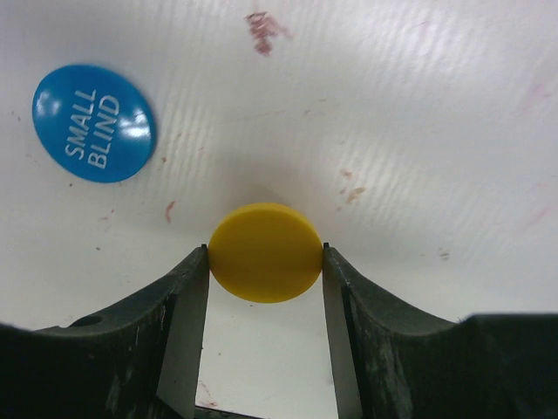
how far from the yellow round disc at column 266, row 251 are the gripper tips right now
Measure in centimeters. Approx. 0.4 centimeters.
